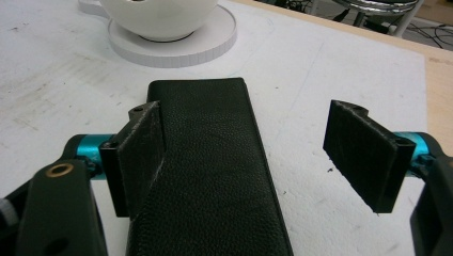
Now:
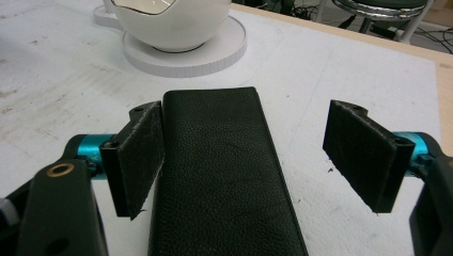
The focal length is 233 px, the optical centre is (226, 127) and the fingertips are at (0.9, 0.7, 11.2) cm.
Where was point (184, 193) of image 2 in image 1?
[166, 185]
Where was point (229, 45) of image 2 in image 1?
[218, 35]
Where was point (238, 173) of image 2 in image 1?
[223, 164]
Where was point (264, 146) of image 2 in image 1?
[250, 138]
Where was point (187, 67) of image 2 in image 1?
[174, 57]
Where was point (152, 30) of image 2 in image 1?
[137, 17]
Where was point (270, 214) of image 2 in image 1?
[254, 206]
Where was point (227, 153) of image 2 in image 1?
[211, 144]
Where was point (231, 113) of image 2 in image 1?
[217, 104]
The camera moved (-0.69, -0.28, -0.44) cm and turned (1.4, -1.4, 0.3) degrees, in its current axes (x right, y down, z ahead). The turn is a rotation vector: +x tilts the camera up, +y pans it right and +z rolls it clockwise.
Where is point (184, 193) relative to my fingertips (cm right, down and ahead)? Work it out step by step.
Same point in image 1: (166, 185)
Lens distortion: small
Corrected for the turn = (166, 185) rotated by (-1.4, 1.4, -0.3) degrees = (172, 191)
Parallax in x = 172 - 184 = -12 px
Pixels from centre = 172 - 226 = -54 px
Depth = (focal length · move right - pixels from centre · move ahead) / parallax = (233 · (-0.69) - (-54) · (-0.44)) / (-12) = (-160.77 - 23.76) / (-12) = -184.53 / (-12) = 15.4 cm
Right of the camera = (x - centre x) · depth / focal length = (184 - 226) · 15.4 / 233 = -2.8 cm
Down from the camera = (y - centre y) · depth / focal length = (193 - 127) · 15.4 / 233 = 4.4 cm
From the fingertips = (right, down, depth) - fingertips = (-2.8, 4.4, 15.4) - (0.9, 0.7, 11.2) = (-3.7, 3.7, 4.2) cm
Between the fingers? no
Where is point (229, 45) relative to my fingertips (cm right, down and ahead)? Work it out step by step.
Same point in image 1: (218, 35)
Lens distortion: small
Corrected for the turn = (218, 35) rotated by (-1.4, 1.4, -0.3) degrees = (223, 42)
Parallax in x = 223 - 229 = -6 px, too small to triangulate
Estimated depth ≈ 29.6 cm
Right of the camera = (x - centre x) · depth / focal length = (229 - 226) · 29.6 / 233 = 0.4 cm
Down from the camera = (y - centre y) · depth / focal length = (45 - 127) · 29.6 / 233 = -10.4 cm
From the fingertips = (right, down, depth) - fingertips = (0.4, -10.4, 29.6) - (0.9, 0.7, 11.2) = (-0.5, -11.1, 18.4) cm
Between the fingers? no
